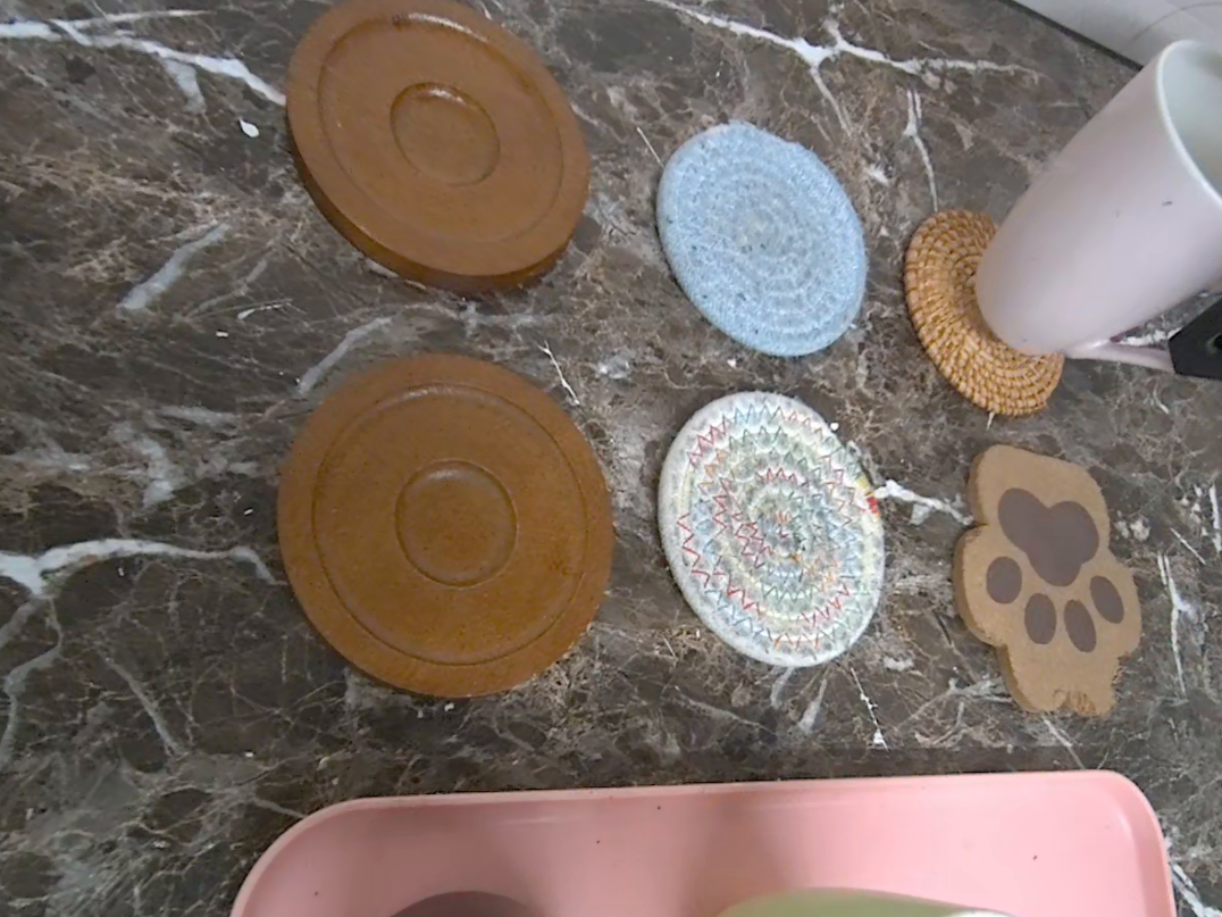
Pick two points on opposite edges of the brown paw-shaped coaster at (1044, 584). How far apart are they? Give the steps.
Actual span ≈ 12.3 cm
Opposite edges: (1040, 711), (1056, 459)
Span in the image = √((1056 − 1040)² + (711 − 459)²) = 253 px
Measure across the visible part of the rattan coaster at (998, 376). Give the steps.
Actual span ≈ 10.6 cm
Opposite edges: (926, 221), (1024, 415)
Span in the image = √((1024 − 926)² + (415 − 221)²) = 217 px
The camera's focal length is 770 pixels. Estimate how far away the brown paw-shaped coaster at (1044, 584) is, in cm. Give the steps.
Depth = focal length × actual span ÷ span in the image = 770 × 12.3 ÷ 253 = 37.4 cm
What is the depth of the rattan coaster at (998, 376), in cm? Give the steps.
Depth = focal length × actual span ÷ span in the image = 770 × 10.6 ÷ 217 = 37.6 cm
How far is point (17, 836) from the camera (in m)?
0.197
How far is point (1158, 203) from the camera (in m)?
0.293
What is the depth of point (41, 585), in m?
0.211
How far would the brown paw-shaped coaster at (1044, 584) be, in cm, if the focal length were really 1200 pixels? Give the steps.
Depth = focal length × actual span ÷ span in the image = 1200 × 12.3 ÷ 253 = 58.3 cm
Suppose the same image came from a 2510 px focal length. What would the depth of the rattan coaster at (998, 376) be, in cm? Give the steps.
Depth = focal length × actual span ÷ span in the image = 2510 × 10.6 ÷ 217 = 122.6 cm
